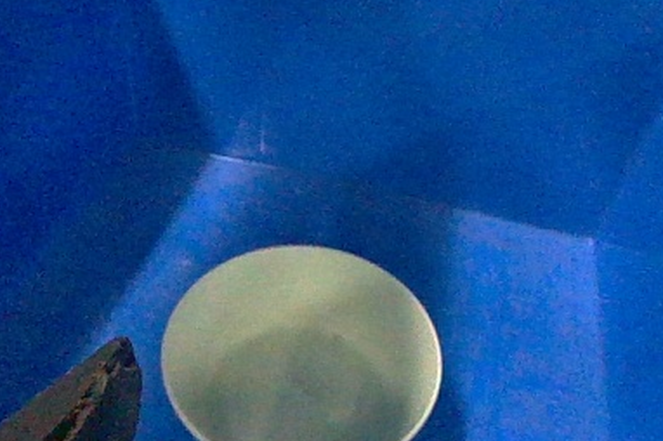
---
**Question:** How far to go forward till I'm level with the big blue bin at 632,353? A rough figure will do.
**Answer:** 0.19 m.

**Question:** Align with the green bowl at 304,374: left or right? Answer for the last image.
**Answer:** Left.

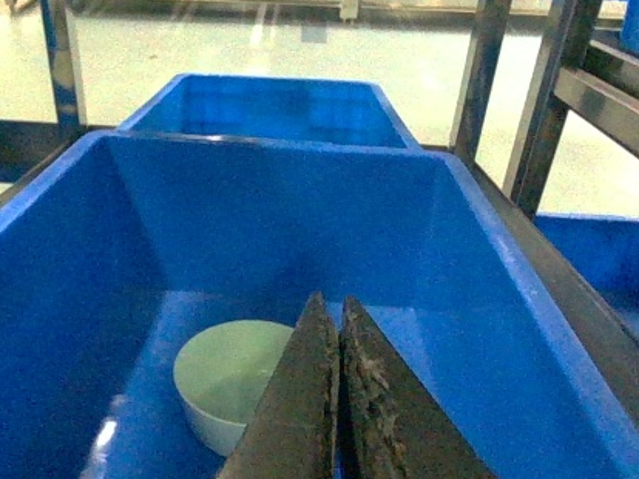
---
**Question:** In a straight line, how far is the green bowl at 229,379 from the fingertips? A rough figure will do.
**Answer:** 0.45 m.

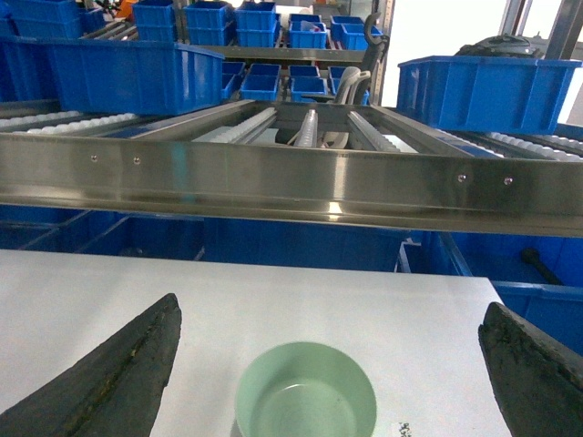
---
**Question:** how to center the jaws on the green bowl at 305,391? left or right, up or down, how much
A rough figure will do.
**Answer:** Left by 0.01 m and down by 0.26 m.

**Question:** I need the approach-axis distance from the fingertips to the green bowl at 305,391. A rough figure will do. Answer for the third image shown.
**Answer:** 0.16 m.

